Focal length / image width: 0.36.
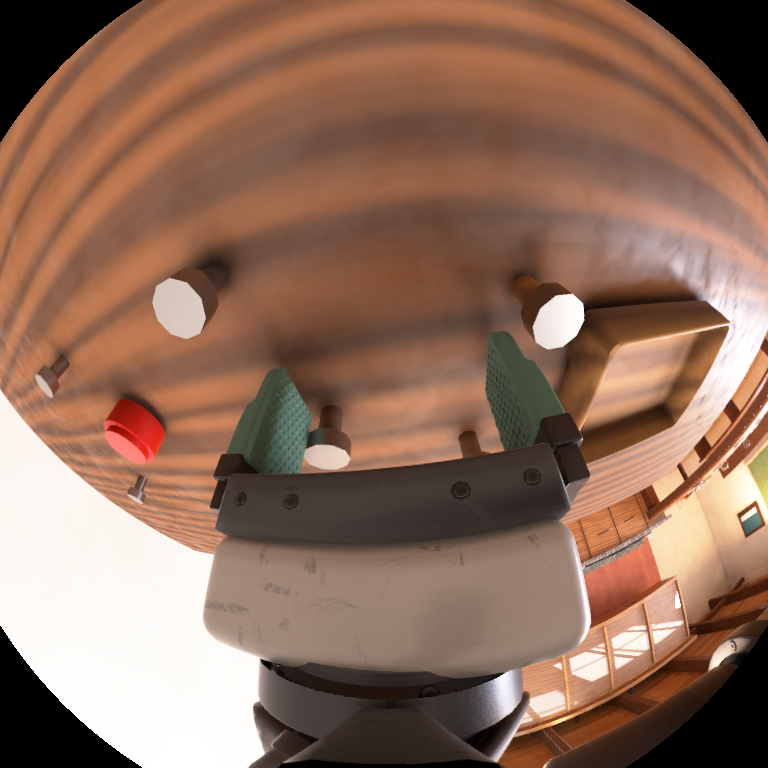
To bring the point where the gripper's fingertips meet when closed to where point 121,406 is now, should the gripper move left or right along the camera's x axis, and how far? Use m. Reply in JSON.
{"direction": "left", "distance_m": 0.198}

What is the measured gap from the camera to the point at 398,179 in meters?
0.08

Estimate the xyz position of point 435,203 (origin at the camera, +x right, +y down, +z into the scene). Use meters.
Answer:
(0.020, -0.070, 0.089)

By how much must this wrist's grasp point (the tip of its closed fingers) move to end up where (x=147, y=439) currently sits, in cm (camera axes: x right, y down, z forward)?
(-17.6, 4.3, 1.3)

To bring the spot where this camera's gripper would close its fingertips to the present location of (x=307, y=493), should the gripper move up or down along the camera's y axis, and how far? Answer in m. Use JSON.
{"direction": "down", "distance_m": 0.031}

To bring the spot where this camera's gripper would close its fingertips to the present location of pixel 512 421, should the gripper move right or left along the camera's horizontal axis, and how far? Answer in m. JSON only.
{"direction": "right", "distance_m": 0.046}

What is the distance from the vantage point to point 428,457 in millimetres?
207

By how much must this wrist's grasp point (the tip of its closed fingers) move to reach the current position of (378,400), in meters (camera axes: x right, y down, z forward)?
(-0.006, 0.012, 0.030)

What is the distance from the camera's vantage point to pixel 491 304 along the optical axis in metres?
0.12

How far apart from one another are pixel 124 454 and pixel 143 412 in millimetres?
47

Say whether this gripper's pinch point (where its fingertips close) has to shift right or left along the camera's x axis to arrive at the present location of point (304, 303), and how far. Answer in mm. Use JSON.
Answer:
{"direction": "left", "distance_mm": 39}

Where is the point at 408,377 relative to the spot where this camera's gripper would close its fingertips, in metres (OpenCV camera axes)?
(0.011, -0.001, 0.019)

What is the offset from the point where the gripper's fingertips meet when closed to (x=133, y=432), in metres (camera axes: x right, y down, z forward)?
(-0.180, 0.036, 0.003)

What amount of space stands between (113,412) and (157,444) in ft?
0.15

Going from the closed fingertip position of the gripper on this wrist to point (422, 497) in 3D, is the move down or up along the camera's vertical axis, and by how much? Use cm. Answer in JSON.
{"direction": "down", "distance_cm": 2.8}

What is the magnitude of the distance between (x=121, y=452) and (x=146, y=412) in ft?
0.16

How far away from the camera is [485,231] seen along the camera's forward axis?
9.7 cm

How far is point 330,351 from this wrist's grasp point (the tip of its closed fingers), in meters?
0.03

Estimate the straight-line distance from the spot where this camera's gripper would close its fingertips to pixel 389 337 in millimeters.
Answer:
21

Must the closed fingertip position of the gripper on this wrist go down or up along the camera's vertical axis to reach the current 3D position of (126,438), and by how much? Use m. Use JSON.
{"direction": "down", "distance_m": 0.041}
